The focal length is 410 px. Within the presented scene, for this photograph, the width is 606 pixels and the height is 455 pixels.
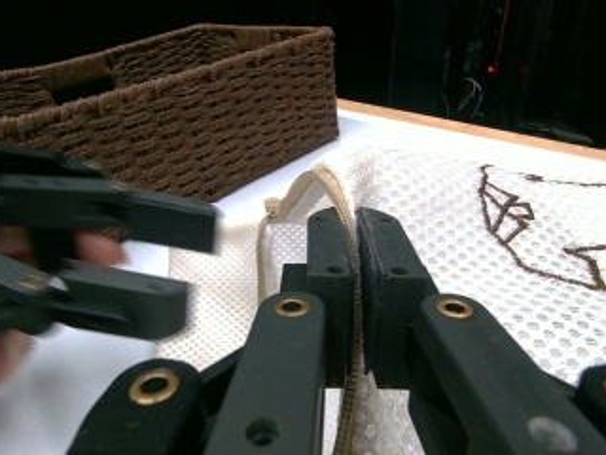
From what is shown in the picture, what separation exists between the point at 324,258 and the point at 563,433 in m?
0.05

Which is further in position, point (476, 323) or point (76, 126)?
point (76, 126)

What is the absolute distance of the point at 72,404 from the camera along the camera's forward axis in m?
0.23

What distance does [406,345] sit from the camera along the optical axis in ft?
0.25

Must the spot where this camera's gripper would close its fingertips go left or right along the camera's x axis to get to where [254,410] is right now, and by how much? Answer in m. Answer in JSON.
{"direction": "left", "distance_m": 0.017}

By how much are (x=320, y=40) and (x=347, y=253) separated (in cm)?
39.7

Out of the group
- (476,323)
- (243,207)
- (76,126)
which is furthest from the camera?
(243,207)

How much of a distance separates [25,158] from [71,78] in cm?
40.4

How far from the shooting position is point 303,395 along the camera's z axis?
5.1 cm

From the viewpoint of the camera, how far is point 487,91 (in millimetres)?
1760

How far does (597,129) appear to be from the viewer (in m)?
1.55

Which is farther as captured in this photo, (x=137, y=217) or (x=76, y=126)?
(x=76, y=126)

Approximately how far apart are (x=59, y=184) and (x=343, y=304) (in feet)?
0.48

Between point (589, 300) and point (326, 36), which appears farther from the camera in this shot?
point (326, 36)

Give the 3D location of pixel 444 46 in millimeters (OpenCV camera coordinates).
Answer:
(504, -647, 1452)

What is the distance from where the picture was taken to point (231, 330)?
0.23 metres

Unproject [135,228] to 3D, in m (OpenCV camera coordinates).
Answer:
(-0.073, 0.000, 0.181)

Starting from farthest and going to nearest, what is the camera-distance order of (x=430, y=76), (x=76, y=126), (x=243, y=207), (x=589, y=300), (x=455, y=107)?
1. (x=455, y=107)
2. (x=430, y=76)
3. (x=243, y=207)
4. (x=76, y=126)
5. (x=589, y=300)

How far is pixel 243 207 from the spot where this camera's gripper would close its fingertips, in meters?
0.29

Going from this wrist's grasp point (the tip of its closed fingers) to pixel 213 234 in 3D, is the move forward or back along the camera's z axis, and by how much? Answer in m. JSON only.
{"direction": "forward", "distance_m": 0.070}

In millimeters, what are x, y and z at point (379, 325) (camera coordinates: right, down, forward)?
(15, 19, 78)

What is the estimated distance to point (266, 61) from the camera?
0.39 metres

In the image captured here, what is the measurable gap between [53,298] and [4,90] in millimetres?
467

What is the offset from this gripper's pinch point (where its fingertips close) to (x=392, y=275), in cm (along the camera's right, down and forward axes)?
(0.5, 0.2, -3.7)

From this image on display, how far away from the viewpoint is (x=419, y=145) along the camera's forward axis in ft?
1.51

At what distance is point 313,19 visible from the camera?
4.469 ft

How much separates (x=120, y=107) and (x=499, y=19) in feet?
5.76
